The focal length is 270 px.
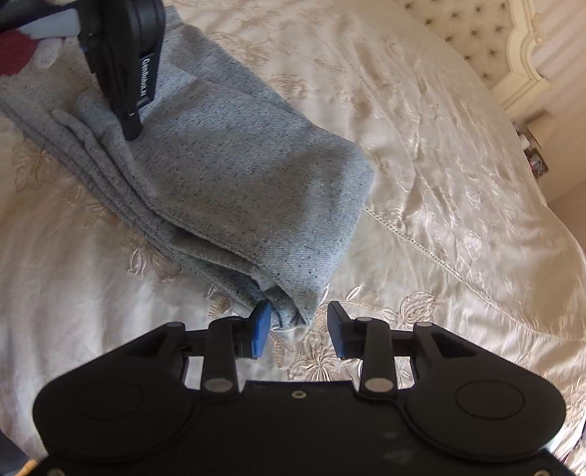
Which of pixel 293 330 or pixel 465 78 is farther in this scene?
pixel 465 78

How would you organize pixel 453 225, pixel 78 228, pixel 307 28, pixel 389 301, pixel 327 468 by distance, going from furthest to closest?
1. pixel 307 28
2. pixel 453 225
3. pixel 389 301
4. pixel 78 228
5. pixel 327 468

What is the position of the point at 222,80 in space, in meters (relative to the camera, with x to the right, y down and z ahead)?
(-0.077, -0.161, 0.227)

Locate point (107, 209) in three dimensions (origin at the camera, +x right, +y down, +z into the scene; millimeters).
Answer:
(-134, -23, 155)

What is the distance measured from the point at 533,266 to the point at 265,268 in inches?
23.87

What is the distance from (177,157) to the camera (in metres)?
0.17

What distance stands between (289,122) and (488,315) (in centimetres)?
34.7

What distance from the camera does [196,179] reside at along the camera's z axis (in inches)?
6.67

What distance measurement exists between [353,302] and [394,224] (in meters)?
0.11

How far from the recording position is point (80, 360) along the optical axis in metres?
0.11

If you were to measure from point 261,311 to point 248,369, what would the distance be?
6.7 centimetres

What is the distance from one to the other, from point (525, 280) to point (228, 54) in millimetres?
628

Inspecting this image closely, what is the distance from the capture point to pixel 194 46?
0.743ft

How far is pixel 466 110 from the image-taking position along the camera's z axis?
718mm

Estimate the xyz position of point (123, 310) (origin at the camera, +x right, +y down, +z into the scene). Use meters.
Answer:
(-0.110, 0.042, 0.140)

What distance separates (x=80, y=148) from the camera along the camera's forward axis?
0.479 ft

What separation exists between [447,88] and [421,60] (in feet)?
0.47

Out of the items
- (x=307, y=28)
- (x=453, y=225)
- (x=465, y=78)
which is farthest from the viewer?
(x=465, y=78)

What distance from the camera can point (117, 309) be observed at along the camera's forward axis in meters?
0.14

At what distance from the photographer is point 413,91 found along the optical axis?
49.8 cm

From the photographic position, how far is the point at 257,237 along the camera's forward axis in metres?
0.16

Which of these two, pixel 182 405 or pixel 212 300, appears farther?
pixel 212 300

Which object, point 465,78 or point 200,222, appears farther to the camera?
point 465,78
